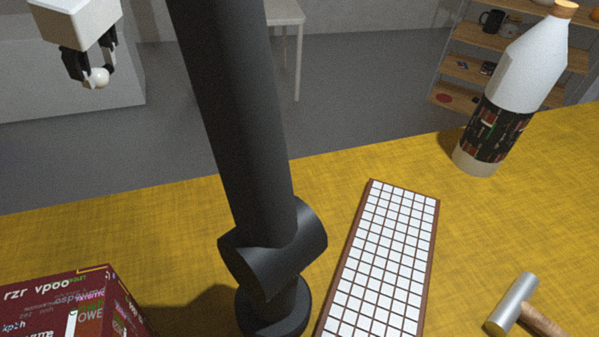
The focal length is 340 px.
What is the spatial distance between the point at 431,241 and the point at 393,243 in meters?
0.064

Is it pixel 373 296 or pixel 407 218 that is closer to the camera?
pixel 373 296

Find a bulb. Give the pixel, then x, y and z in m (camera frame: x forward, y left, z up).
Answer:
[101, 75], at (0.517, 0.304, 0.143)

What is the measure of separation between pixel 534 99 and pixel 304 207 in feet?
1.456

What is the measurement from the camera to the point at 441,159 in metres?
0.693

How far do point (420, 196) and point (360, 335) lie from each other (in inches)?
10.68

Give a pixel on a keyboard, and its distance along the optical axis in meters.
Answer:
(384, 267), 0.495 meters

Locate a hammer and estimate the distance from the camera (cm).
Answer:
(521, 310), 45.4 cm

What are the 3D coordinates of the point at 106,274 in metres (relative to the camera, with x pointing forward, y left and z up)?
(0.270, 0.155, -0.085)

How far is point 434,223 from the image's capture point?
0.559 meters

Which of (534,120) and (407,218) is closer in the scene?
(407,218)

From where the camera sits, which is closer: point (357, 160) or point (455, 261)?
point (455, 261)

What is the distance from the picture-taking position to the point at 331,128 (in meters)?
1.748

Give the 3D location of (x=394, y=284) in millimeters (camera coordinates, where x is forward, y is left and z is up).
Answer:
(476, -134, -165)

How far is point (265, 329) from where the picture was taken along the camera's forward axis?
1.336ft

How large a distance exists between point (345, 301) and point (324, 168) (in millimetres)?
270

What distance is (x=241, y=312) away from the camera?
420 mm

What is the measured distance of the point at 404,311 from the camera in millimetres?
453

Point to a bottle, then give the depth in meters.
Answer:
(515, 93), 0.534 meters

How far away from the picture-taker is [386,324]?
0.440 m

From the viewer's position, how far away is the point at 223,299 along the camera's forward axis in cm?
46.6
